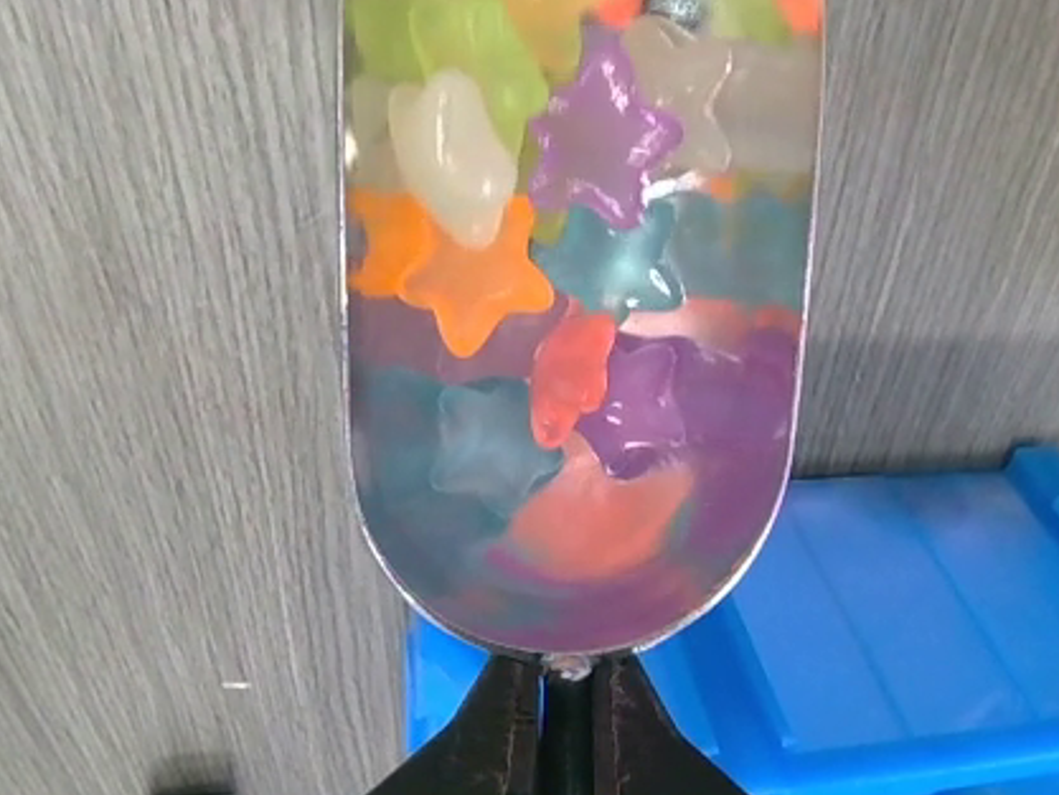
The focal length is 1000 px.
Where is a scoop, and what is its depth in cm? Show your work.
Pixel: (585, 110)
Opposite edges: (346, 297), (806, 297)
Apparent size = 806 - 346 = 460 px
Physical size ≈ 5.6 cm
Depth = focal length · physical size / apparent size = 1000 · 5.6 / 460 = 12.2 cm
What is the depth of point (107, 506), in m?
0.258
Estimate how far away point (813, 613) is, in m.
0.263
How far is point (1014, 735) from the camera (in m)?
0.232
